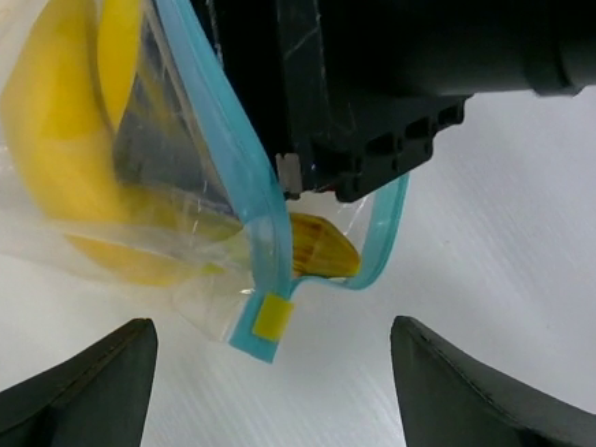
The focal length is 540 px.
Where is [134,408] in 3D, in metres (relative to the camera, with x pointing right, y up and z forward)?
(-0.039, -0.044, 0.122)

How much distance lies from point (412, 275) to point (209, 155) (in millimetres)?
175

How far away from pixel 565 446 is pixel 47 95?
0.544ft

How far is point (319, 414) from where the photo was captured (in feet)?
0.826

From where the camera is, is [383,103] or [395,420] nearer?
[383,103]

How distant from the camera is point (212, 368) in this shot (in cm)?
25.1

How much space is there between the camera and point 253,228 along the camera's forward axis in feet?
0.446

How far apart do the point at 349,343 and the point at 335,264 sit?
0.237ft

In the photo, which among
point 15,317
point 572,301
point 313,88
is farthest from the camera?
point 572,301

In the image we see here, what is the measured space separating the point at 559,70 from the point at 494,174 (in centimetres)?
20.8

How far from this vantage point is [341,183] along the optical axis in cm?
12.7

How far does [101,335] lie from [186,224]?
0.122m

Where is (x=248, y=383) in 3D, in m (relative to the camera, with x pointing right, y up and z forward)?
(-0.024, -0.077, 0.251)

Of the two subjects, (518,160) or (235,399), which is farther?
(518,160)

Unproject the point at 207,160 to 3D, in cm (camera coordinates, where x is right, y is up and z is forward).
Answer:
(-2.2, 1.5, 13.1)

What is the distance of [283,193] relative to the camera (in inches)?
5.05

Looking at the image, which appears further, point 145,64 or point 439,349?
point 145,64

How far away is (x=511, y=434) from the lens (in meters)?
0.076

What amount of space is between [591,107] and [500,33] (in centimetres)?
25.9

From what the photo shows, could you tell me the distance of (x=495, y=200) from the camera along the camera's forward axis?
0.296 meters

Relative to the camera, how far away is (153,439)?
0.238 m

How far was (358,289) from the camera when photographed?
26.4 centimetres

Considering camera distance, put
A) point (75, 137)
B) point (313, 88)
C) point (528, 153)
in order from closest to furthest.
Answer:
1. point (313, 88)
2. point (75, 137)
3. point (528, 153)
